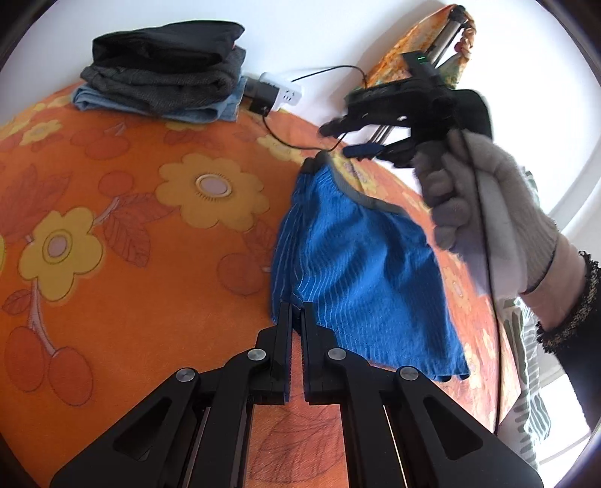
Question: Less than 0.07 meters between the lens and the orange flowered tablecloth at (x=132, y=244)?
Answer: no

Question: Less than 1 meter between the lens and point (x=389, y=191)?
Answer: yes

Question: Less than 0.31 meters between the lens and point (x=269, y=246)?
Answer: yes

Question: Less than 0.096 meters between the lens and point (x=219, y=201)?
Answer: no

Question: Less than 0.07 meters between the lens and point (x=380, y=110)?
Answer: no

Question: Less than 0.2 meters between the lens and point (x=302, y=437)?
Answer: yes

